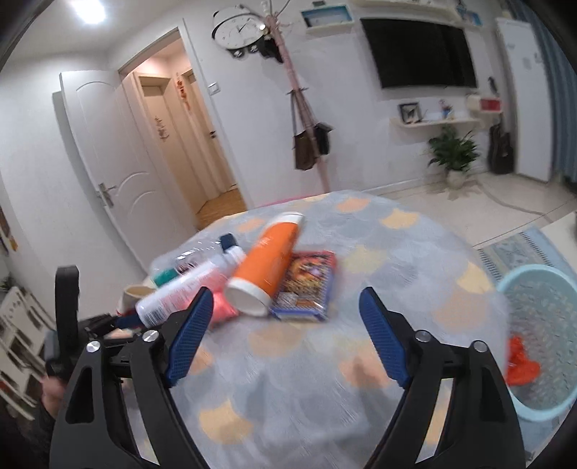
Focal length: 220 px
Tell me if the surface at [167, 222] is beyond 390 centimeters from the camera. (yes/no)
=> No.
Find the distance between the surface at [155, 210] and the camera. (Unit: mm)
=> Roughly 1757 millimeters from the viewpoint.
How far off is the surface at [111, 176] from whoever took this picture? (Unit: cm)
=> Approximately 123.6 centimeters.
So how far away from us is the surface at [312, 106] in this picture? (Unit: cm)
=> Roughly 147.8 centimeters from the viewpoint.
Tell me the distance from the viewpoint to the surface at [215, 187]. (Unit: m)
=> The surface at [215, 187] sits about 3.328 meters away.
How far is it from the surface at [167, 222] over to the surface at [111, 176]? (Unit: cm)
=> Straight line: 77.7 centimeters.
